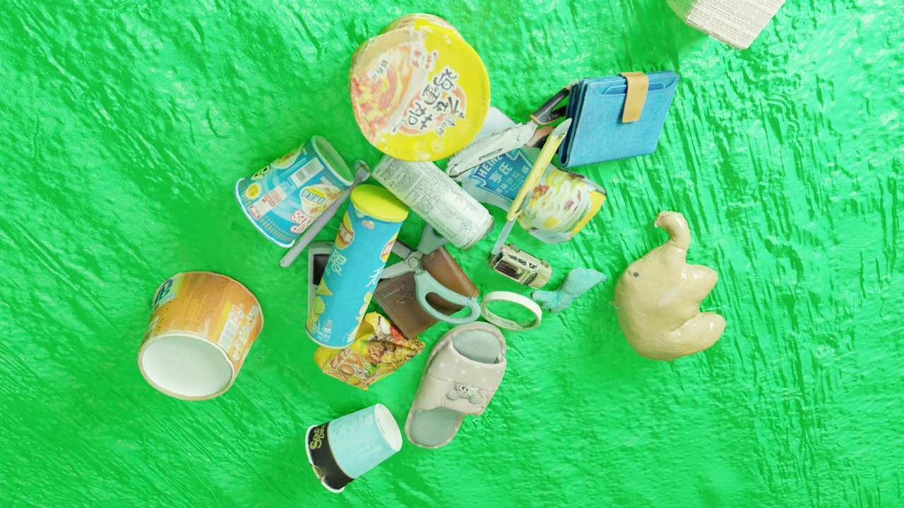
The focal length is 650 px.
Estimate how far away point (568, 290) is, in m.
0.867
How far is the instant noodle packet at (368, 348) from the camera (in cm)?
92.4
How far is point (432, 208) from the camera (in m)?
0.732
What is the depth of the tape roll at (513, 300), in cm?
89.2
